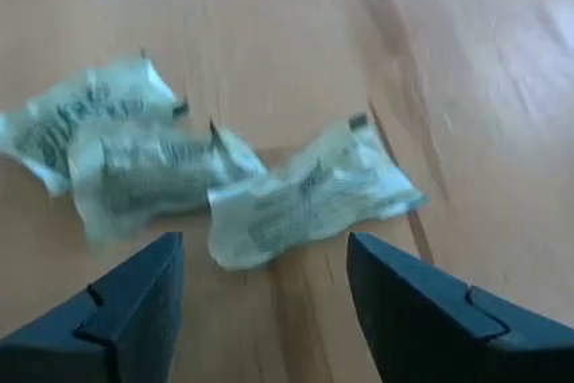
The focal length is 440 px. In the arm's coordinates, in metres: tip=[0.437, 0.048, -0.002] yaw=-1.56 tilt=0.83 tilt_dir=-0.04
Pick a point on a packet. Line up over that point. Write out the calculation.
Packet: at (340, 185)
Going straight down, the gripper lands at: (272, 266)
Gap right in the picture ≈ 0.019 m
Gap up in the picture ≈ 0.023 m
Picture right, in the arm's axes = (cos(yaw), sin(yaw)) = (cos(-1.56), sin(-1.56)) = (0.011, -1.000)
Picture up, in the arm's axes = (-sin(yaw), cos(yaw)) = (1.000, 0.011)
Move = gap right × picture right + gap up × picture up = 0.019 × (0.011, -1.000) + 0.023 × (1.000, 0.011) = (0.023, -0.019) m
Goal = tip + move = (0.437, 0.048) + (0.023, -0.019) = (0.460, 0.029) m
Distance to move = √(0.023² + (-0.019)²) = 0.030 m
Lined up to begin with (within 0.02 m)? 0.030 ≥ 0.02, so no
